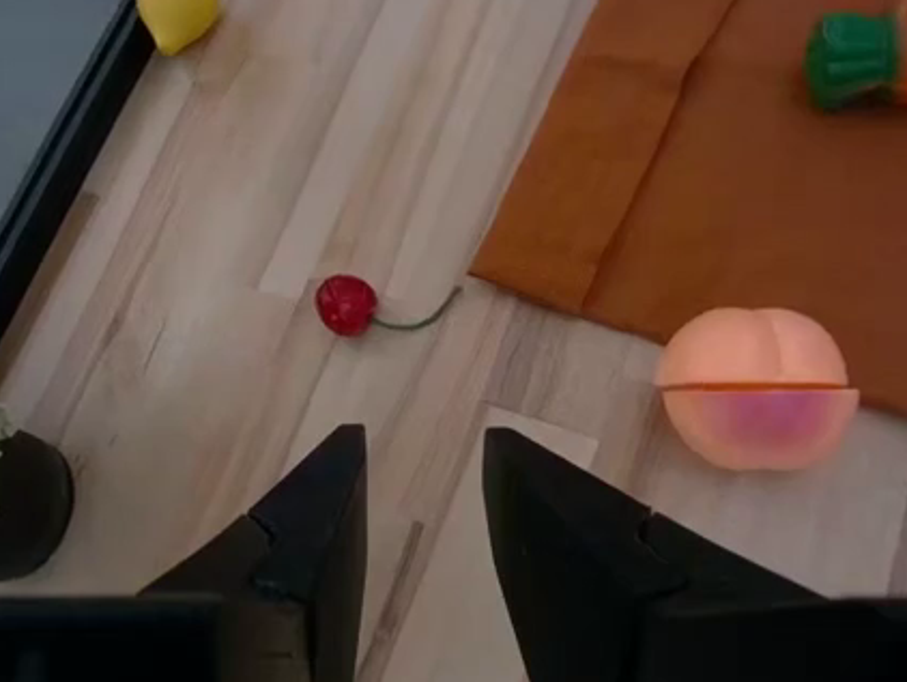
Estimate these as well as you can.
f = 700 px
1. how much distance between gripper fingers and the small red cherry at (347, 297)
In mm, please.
181 mm
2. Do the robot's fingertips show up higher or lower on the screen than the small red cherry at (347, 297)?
lower
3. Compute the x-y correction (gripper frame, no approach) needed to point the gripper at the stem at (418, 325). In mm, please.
right: 12 mm, down: 37 mm
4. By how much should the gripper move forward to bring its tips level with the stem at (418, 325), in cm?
18.0 cm
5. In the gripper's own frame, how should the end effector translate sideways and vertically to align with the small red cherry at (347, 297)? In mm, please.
left: 18 mm, down: 24 mm
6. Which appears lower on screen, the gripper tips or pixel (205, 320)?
the gripper tips
